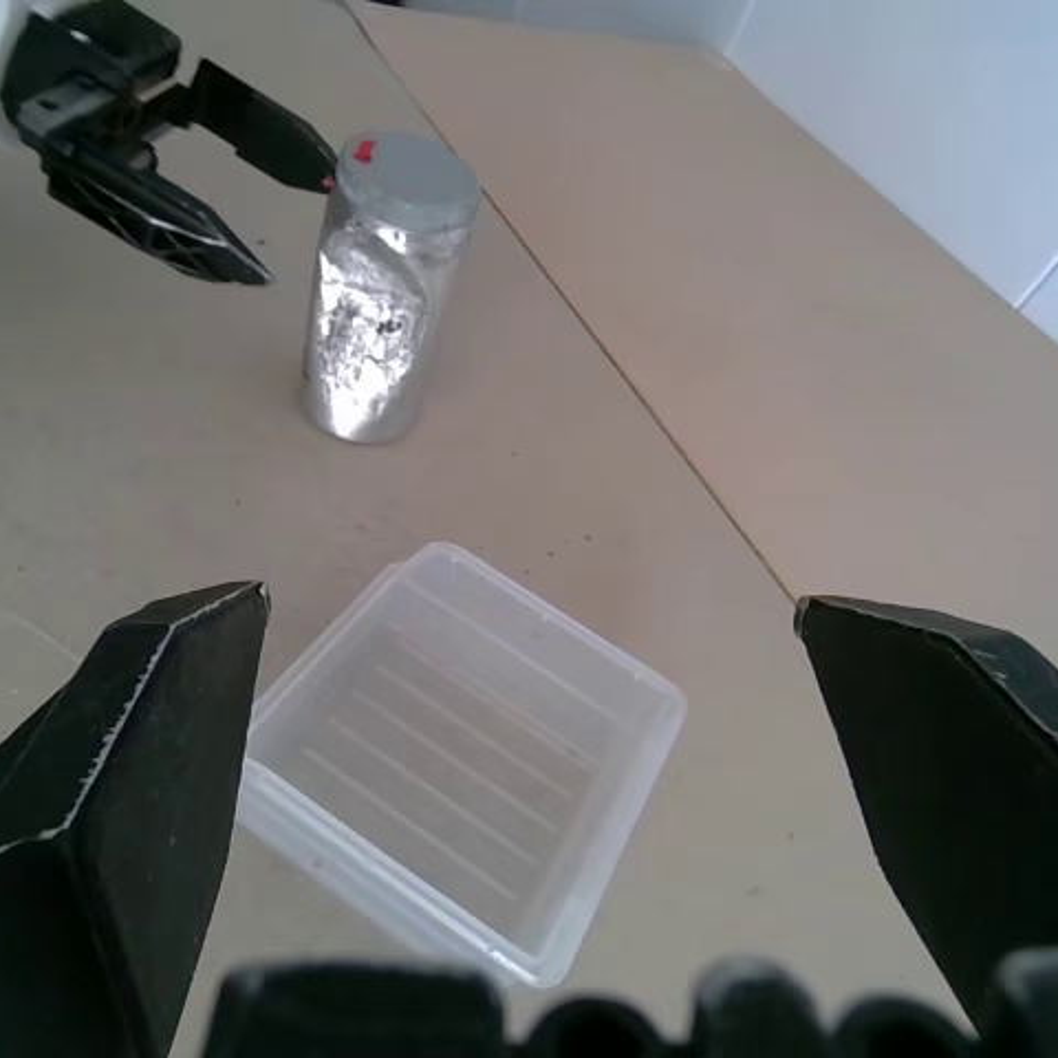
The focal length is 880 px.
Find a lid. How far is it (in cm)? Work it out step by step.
Position in the image: (455, 759)
Opposite edges: (299, 659), (615, 861)
Size in the image = sqrt((615 - 299)^2 + (861 - 659)^2) = 375 px
Actual size ≈ 11.3 cm
Distance from the camera = focal length * actual size / size in the image = 880 * 11.3 / 375 = 26.5 cm
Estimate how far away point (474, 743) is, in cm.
28.1
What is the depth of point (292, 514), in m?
0.323
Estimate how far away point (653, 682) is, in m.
0.280
